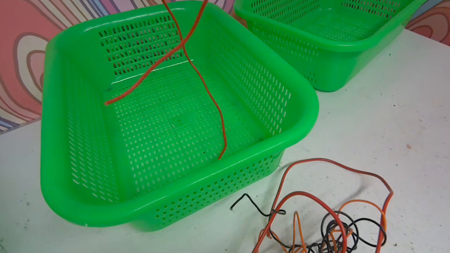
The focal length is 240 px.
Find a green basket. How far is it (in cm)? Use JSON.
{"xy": [130, 164], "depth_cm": 32.8}
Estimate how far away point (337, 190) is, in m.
0.298
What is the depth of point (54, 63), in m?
0.308
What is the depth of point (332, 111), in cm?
39.0
